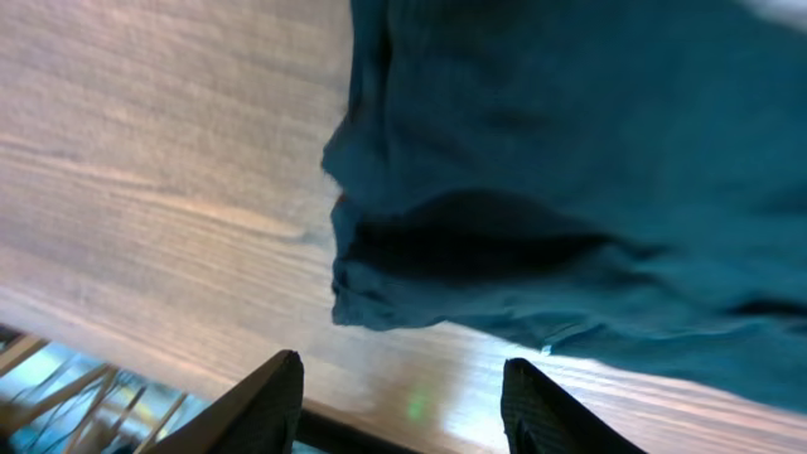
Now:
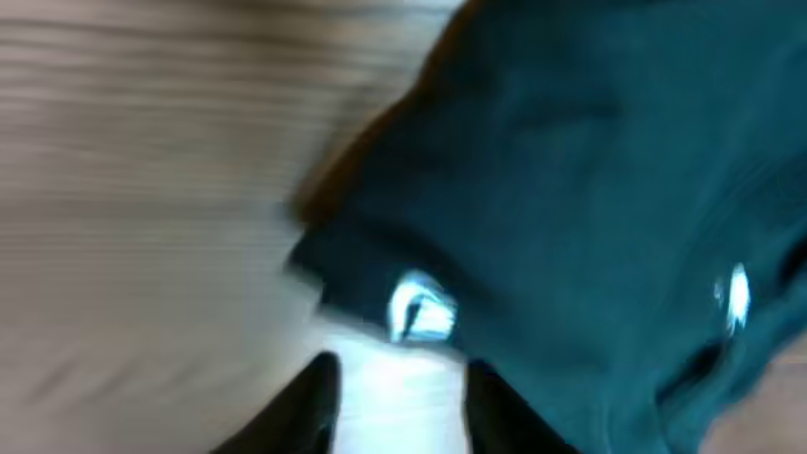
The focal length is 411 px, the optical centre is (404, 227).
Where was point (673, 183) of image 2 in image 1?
out of view
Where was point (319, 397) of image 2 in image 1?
on the gripper
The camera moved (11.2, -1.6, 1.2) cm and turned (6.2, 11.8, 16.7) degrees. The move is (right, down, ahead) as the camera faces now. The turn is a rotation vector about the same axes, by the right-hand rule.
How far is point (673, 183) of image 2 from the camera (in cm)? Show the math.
Same point in image 1: out of view, so can't triangulate
Depth by eye ≈ 17.4 cm
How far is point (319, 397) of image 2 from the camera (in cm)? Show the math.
Same point in image 1: it moves with the camera, so can't triangulate
Depth by eye ≈ 7.5 cm
